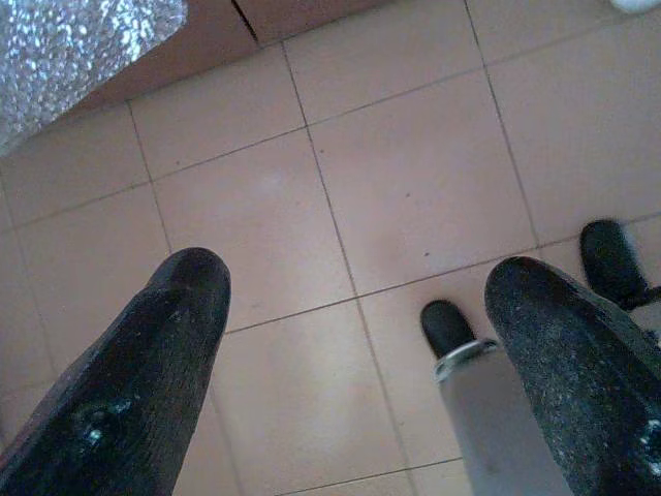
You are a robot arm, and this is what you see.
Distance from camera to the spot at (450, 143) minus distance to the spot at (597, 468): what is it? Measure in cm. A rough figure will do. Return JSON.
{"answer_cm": 58}
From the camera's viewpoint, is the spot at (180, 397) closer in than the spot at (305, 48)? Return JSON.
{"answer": true}
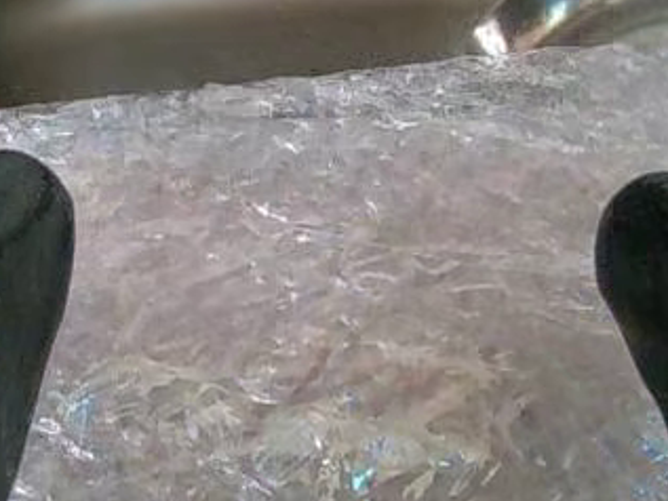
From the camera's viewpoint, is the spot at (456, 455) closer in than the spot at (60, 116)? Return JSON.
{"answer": true}
